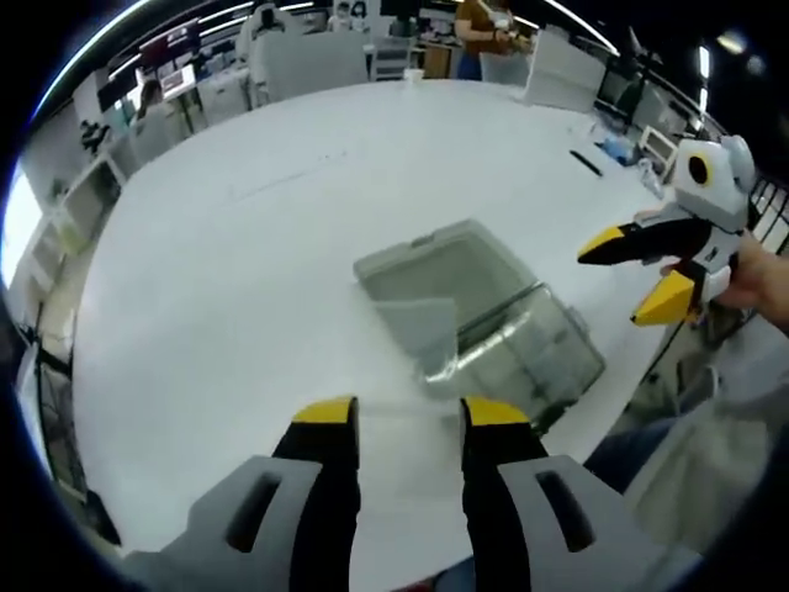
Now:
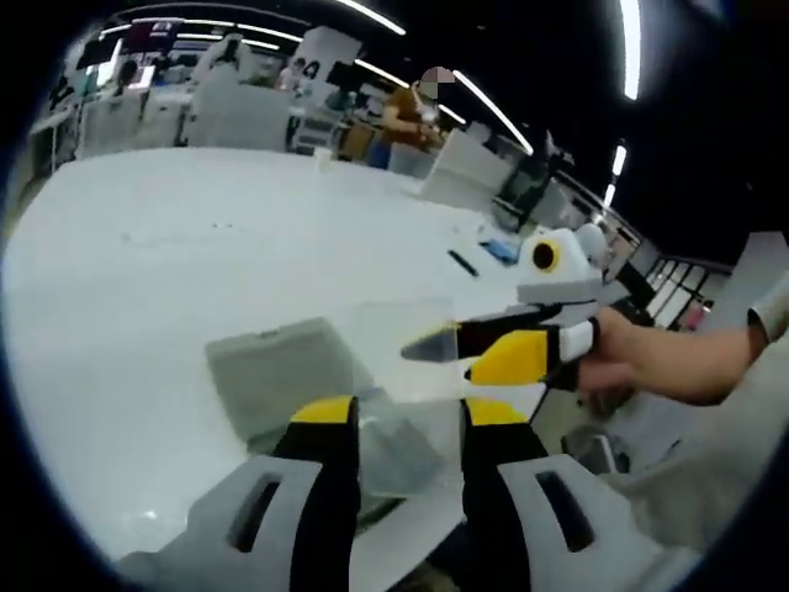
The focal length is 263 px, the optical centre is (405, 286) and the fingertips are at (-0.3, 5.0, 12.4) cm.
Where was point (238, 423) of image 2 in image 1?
[402, 338]
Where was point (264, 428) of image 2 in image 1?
[430, 341]
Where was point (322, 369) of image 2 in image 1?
[485, 271]
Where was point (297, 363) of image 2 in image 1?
[457, 267]
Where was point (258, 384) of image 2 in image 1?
[418, 294]
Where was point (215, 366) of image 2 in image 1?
[368, 284]
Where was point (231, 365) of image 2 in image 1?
[386, 280]
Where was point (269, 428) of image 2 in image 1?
[435, 340]
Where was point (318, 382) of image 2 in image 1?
[482, 285]
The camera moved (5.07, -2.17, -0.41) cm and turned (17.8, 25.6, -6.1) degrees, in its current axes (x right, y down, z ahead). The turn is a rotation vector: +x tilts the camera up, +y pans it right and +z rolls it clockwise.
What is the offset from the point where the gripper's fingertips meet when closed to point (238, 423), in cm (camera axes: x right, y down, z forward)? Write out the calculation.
Match in image 1: (402, 338)
Lens distortion: too large to triangulate
Depth by eye ≈ 18.0 cm
Right of the camera ≈ -15.3 cm
Down from the camera ≈ 12.6 cm
Offset = (right, down, depth) − fingertips = (-15.3, 12.6, 18.0) − (-0.3, 5.0, 12.4) = (-15.0, 7.6, 5.6) cm
Would the fingertips close on that exact spot? no
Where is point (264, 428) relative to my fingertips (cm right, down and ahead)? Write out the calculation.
Match in image 1: (430, 341)
Lens distortion: too large to triangulate
Depth by eye ≈ 19.3 cm
Right of the camera ≈ -13.2 cm
Down from the camera ≈ 13.3 cm
Offset = (right, down, depth) − fingertips = (-13.2, 13.3, 19.3) − (-0.3, 5.0, 12.4) = (-12.9, 8.3, 6.9) cm
Would the fingertips close on that exact spot? no
